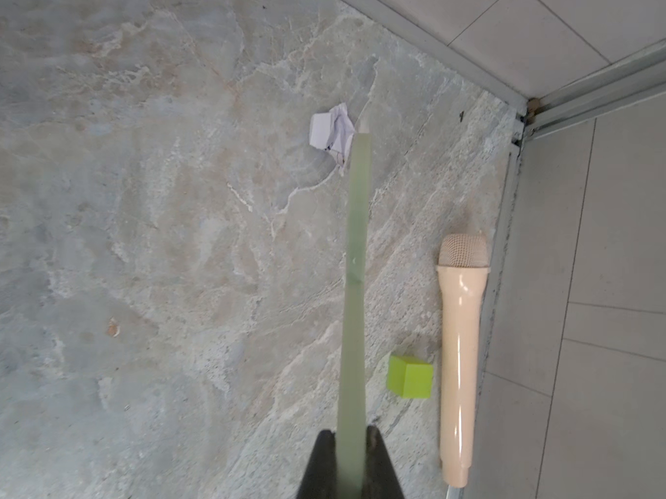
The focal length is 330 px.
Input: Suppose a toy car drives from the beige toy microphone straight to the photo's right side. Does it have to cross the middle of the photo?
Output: no
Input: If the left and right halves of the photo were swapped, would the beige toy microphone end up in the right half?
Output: no
